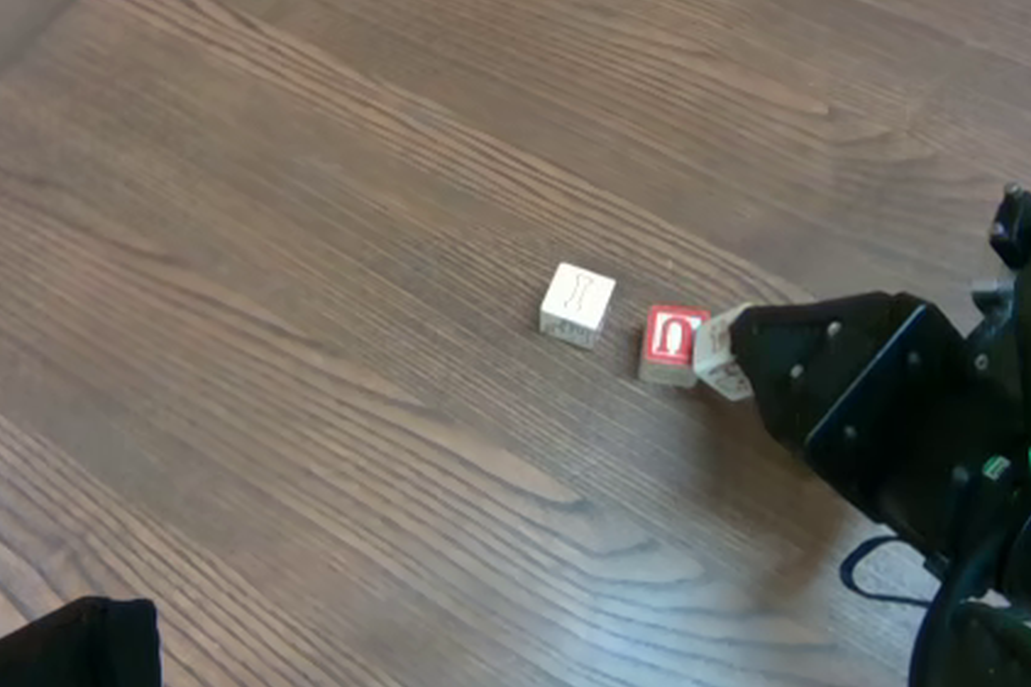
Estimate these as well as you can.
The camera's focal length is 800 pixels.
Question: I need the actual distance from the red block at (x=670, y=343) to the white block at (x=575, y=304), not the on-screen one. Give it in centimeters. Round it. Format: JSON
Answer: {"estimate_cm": 5}

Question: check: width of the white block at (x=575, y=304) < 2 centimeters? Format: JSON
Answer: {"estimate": false}

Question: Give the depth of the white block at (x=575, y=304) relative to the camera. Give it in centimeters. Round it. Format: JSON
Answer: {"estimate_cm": 40}

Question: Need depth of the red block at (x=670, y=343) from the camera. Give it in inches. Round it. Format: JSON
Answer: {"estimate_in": 15}

